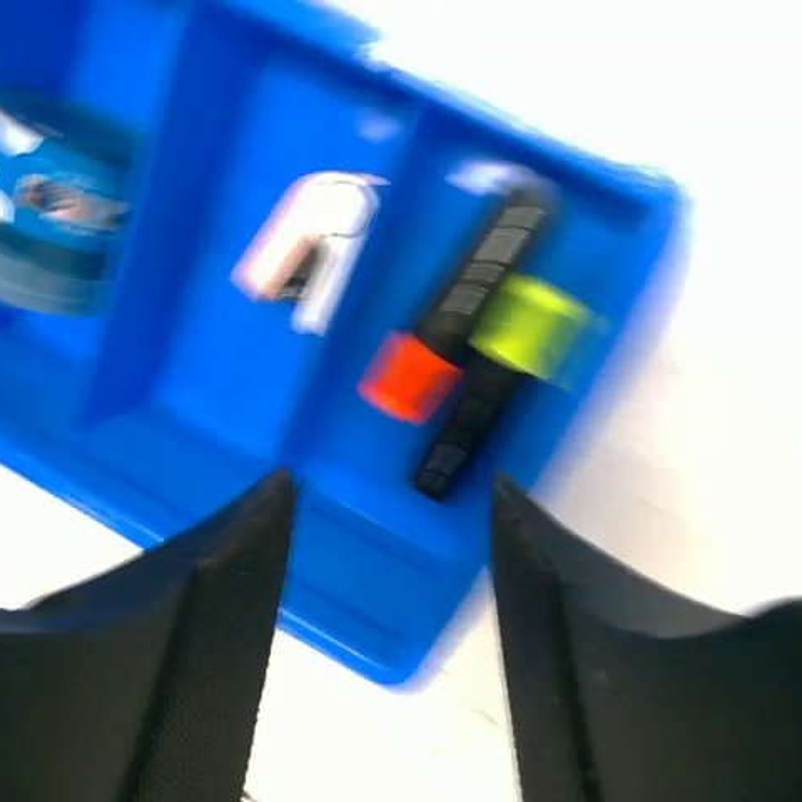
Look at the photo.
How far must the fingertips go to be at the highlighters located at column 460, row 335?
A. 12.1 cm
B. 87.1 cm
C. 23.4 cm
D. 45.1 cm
A
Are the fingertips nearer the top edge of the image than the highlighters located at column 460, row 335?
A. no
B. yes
A
